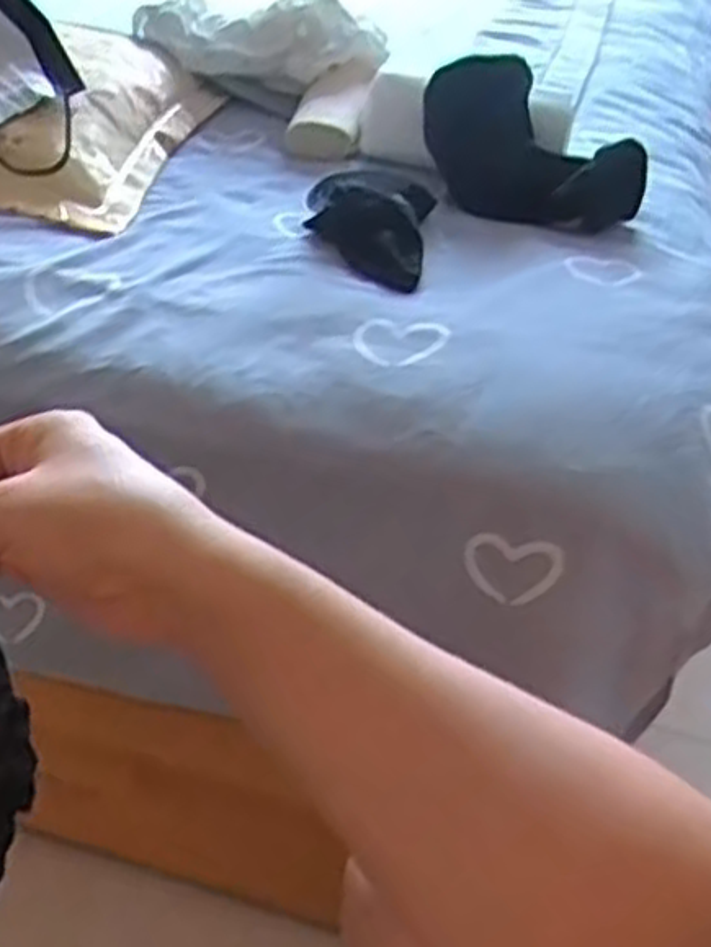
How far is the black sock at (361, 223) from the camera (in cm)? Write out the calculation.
Endpoints: (302, 223), (423, 247)
Actual size ≈ 7.4 cm
Size in pixels = √((423 − 302)² + (247 − 223)²) = 123 px
Focal length ≈ 1080 px
Depth = focal length × actual size / size in pixels = 1080 × 7.4 / 123 = 65.0 cm
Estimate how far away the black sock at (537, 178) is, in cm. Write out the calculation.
Endpoints: (426, 148), (644, 148)
Actual size ≈ 14.2 cm
Size in pixels = 644 − 426 = 218 px
Depth = focal length × actual size / size in pixels = 1080 × 14.2 / 218 = 70.3 cm
